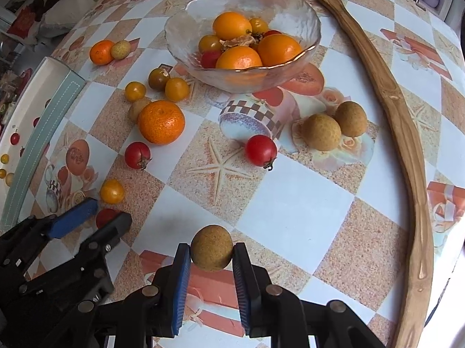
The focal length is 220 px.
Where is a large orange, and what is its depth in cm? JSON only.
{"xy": [162, 121], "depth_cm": 14.7}
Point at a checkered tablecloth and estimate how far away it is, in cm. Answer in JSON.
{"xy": [296, 203], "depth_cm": 13.9}
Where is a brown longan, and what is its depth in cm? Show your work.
Location: (211, 247)
Endpoints: (211, 224), (211, 271)
Span in pixels = 271 − 224 = 47 px
Physical span ≈ 2.5 cm
Distance = focal length × physical span ÷ span in pixels = 220 × 2.5 ÷ 47 = 11.7 cm
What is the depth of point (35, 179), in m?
0.25
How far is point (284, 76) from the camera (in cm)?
12.0
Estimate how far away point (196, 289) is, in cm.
15.2
